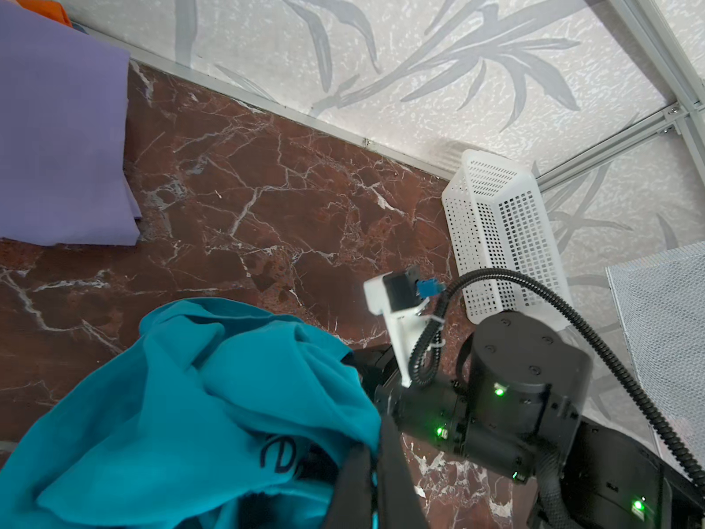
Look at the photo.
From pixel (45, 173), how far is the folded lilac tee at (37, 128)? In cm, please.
3.9cm.
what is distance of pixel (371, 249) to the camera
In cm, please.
52.3cm.
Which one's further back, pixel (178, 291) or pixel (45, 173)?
Pixel (178, 291).
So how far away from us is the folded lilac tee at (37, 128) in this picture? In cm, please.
28.7cm.
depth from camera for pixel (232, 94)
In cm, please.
48.2cm.
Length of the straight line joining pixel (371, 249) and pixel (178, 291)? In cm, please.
29.0cm.
